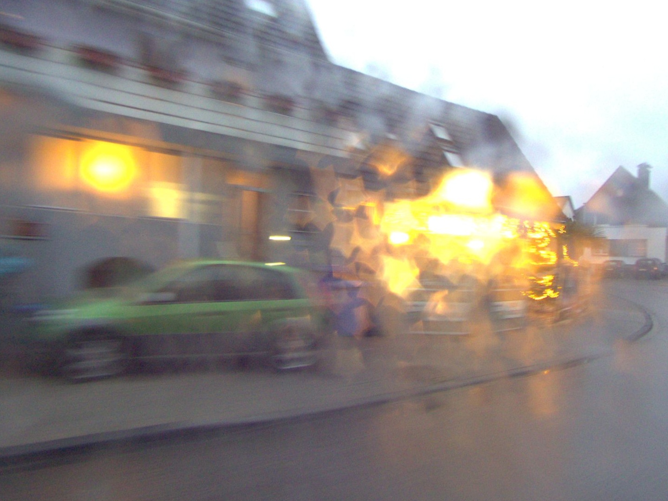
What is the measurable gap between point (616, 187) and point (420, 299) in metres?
41.9

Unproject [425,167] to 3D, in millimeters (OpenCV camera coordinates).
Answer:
(2884, -2520, 14450)

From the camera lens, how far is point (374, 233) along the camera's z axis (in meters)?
9.07

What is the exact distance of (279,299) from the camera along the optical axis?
6.14 meters

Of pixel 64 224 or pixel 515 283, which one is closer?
pixel 64 224

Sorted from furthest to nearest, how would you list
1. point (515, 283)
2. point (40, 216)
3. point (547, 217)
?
1. point (547, 217)
2. point (515, 283)
3. point (40, 216)

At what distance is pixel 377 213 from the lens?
908 centimetres

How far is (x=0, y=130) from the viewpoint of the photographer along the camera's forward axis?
749 cm

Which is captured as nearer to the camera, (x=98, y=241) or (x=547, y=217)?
(x=98, y=241)

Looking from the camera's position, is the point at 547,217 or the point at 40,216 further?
the point at 547,217

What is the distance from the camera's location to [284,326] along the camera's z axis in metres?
6.05

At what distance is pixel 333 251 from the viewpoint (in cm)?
1040

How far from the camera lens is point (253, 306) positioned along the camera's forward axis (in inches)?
234

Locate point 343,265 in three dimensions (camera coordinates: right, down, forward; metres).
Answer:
(0.21, 0.31, 9.53)

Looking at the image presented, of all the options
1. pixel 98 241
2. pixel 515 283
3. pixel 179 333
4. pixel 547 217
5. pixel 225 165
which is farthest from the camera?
pixel 547 217

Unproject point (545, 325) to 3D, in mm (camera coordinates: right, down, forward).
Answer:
(5188, 1766, 11086)

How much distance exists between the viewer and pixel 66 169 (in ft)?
26.5

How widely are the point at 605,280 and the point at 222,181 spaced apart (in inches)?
1542

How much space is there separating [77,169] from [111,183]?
570 mm

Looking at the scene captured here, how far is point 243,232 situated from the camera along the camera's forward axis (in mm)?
8783

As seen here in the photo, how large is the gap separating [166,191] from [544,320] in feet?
31.3

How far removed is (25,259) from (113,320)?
311 centimetres

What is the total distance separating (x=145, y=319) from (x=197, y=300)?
628 millimetres
